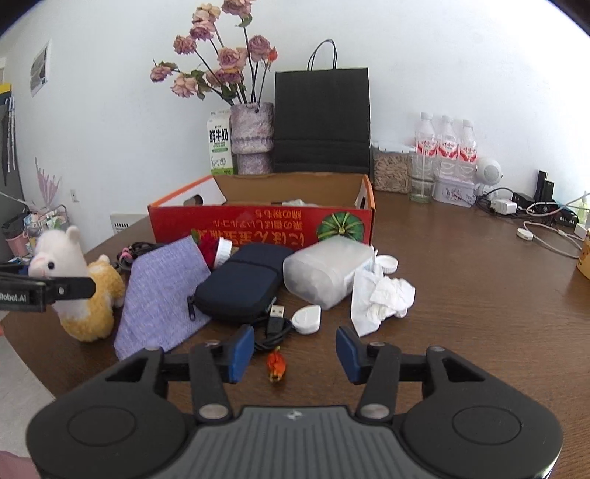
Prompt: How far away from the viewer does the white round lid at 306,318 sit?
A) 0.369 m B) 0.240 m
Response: B

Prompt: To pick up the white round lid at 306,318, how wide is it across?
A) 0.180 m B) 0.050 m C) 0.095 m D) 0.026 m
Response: D

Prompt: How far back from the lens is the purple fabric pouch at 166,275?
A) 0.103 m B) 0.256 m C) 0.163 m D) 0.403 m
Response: B

